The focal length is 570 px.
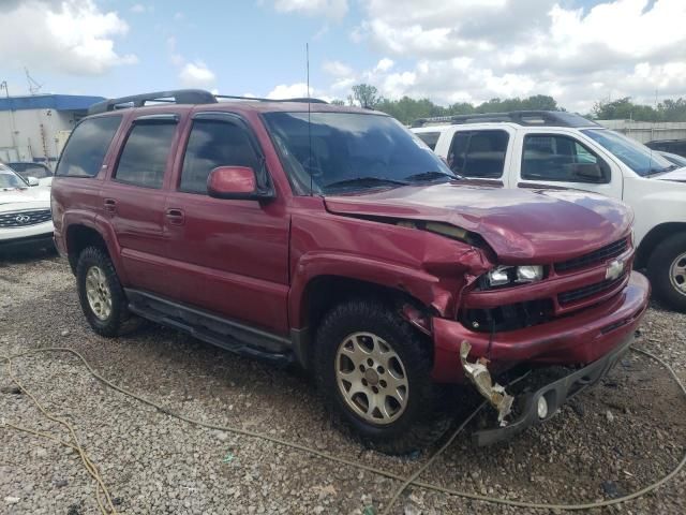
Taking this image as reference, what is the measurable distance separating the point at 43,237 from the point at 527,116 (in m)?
7.26

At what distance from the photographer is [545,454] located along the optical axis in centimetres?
308

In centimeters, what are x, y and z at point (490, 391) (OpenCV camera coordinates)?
(64, 58, 250)

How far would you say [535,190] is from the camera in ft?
11.8

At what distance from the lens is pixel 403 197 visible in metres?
3.15

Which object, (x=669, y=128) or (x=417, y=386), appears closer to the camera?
(x=417, y=386)

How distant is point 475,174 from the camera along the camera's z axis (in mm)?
6859

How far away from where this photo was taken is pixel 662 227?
5453 mm

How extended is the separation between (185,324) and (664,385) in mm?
3323

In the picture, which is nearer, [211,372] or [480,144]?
[211,372]

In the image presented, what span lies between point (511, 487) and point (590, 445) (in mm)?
620

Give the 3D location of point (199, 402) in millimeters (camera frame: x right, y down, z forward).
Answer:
(-948, 962, 3805)

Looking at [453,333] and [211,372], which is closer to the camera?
[453,333]

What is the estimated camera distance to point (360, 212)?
2.97 meters

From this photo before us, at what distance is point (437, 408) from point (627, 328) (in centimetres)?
109

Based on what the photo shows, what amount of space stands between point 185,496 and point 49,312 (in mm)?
3959

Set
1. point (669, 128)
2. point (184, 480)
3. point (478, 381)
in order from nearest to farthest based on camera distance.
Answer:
point (478, 381) → point (184, 480) → point (669, 128)

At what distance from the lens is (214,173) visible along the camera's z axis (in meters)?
3.25

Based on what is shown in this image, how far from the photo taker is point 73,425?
3.54 metres

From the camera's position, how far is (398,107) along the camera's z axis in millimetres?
36719

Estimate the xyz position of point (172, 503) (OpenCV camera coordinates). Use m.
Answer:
(-0.83, 1.19, 2.78)

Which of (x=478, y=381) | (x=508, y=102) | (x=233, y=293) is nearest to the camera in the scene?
(x=478, y=381)

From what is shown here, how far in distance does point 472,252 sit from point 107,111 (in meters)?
4.29
